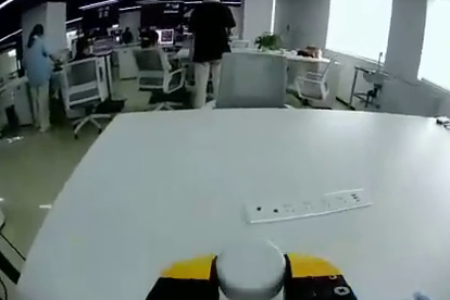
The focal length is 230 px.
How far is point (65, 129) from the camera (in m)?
2.405
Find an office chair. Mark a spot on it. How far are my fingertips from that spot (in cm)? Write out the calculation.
Where the fingertips would meet: at (246, 242), depth ≈ 12.4 cm
Office chair: at (251, 79), depth ≈ 153.1 cm
Ahead = object depth − fingertip depth = 153.1 − 12.4 = 140.7 cm
Right of the fingertips ≈ 0.4 cm
Down from the fingertips ≈ -56.4 cm
Total distance = √(ahead² + right² + down²) = √(140.7² + 0.4² + (-56.4)²) = 151.6 cm
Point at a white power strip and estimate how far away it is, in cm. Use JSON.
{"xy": [308, 207], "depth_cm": 46.0}
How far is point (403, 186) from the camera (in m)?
0.532
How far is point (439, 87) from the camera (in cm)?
178.3
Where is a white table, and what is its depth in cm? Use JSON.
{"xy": [178, 178], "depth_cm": 51.5}
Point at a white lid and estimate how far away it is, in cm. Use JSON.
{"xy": [249, 299], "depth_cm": 8.9}
